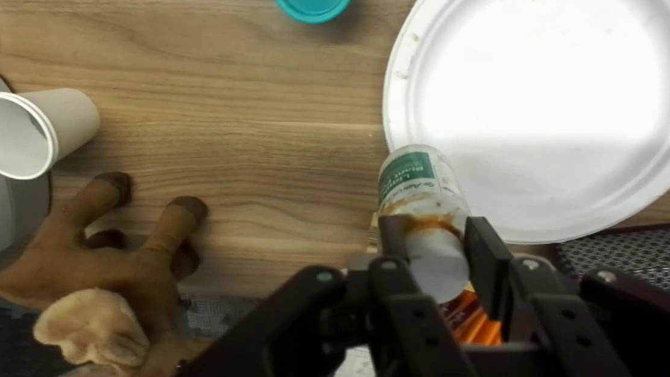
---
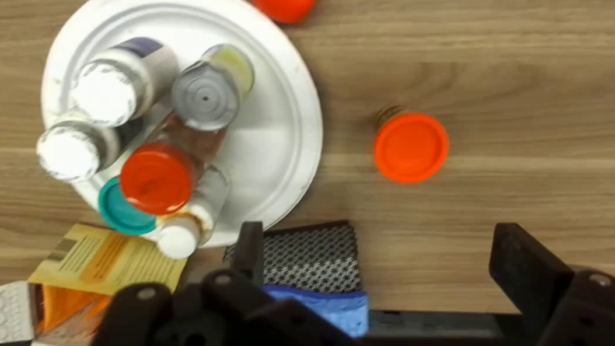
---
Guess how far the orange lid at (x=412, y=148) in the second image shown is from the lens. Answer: It's 30.4cm away.
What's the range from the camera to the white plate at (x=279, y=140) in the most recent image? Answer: Around 35.5cm.
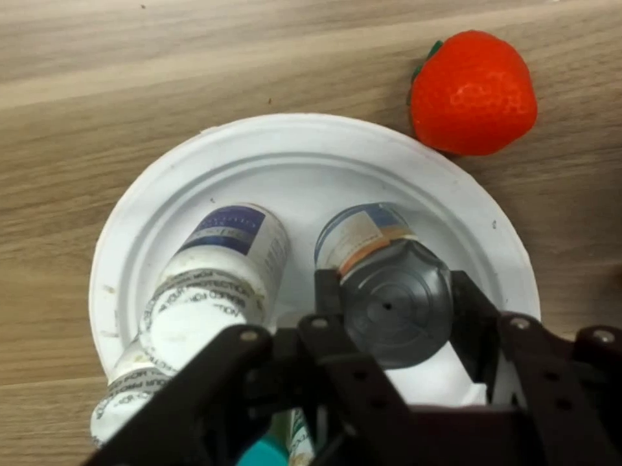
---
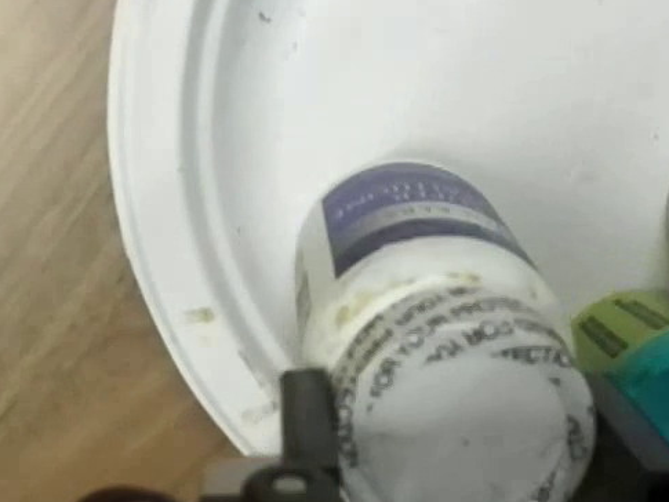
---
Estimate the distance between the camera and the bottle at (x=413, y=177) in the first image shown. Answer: Its depth is about 19.7cm.
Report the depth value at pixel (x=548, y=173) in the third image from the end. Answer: Around 36.8cm.
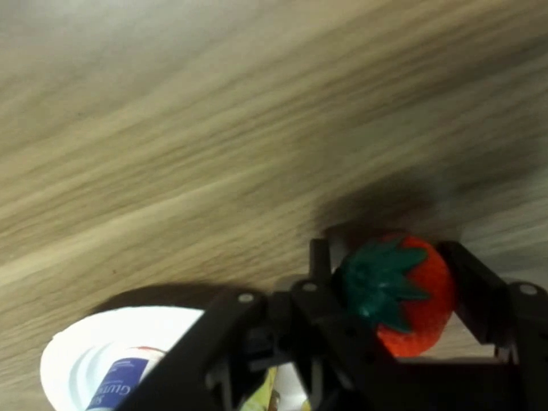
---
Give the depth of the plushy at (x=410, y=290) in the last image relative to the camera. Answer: I'd estimate 13.0cm.
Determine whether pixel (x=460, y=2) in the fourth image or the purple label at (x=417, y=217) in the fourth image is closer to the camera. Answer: The purple label at (x=417, y=217) in the fourth image is closer.
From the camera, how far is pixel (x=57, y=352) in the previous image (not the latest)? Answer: About 24.0cm.
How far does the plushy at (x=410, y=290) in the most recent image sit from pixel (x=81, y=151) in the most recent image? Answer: It's about 13.5cm.
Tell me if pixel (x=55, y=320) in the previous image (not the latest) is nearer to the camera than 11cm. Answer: No.
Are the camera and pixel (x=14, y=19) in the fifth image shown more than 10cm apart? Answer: Yes.
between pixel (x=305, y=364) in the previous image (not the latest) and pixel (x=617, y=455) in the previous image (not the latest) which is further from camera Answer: Pixel (x=305, y=364) in the previous image (not the latest) is the more distant one.
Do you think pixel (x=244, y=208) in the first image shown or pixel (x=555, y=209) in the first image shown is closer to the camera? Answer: Pretty sure it's pixel (x=555, y=209) in the first image shown.
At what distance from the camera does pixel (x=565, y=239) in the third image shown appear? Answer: Close to 22.7cm.
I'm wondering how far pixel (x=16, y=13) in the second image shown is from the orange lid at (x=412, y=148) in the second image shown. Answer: Somewhere around 30.8cm.
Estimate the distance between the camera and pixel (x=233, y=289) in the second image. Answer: It's roughly 10.9cm from the lens.
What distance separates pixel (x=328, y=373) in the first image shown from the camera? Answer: It's roughly 11.9cm from the lens.
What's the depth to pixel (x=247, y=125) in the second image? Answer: I'd say 35.1cm.
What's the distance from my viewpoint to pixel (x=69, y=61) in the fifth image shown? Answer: I'd say 14.9cm.
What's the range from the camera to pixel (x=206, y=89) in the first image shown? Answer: Pixel (x=206, y=89) in the first image shown sits about 34.8cm away.
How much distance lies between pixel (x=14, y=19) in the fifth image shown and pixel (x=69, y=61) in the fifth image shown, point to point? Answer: Around 1.9cm.
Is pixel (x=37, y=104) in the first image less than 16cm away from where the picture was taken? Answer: No.
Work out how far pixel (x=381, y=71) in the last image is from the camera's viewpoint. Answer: Around 12.9cm.
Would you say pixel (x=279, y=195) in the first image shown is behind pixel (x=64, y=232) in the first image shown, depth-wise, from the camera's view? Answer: Yes.
